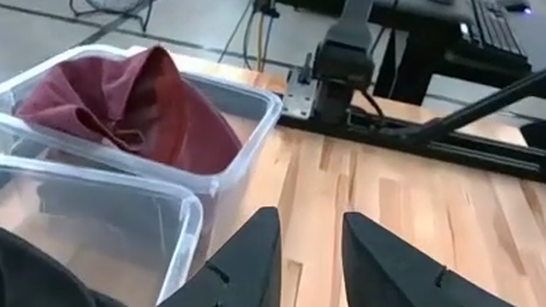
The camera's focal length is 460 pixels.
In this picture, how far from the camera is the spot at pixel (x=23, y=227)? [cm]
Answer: The camera is 48.8 cm from the spot at pixel (x=23, y=227).
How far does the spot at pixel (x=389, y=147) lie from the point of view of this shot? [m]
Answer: 0.733 m or so.
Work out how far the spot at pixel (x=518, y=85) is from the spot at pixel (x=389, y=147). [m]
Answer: Best guess: 0.204 m.
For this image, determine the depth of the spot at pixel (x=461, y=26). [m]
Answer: It's about 0.953 m away.
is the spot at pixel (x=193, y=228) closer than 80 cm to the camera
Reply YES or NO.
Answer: YES.
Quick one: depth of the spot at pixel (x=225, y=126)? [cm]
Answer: That's 50.5 cm.
